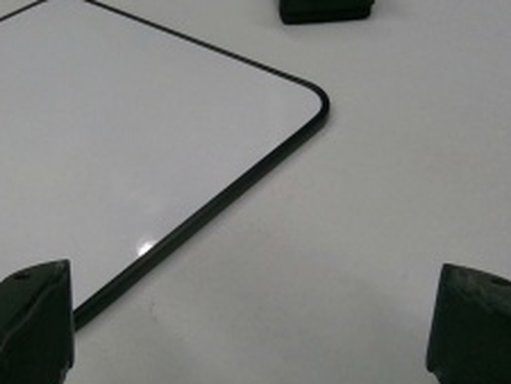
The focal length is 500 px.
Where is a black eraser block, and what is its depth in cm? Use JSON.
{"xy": [314, 3], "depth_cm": 25.3}
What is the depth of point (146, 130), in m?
0.206
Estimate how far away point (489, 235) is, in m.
0.158
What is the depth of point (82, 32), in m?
0.268
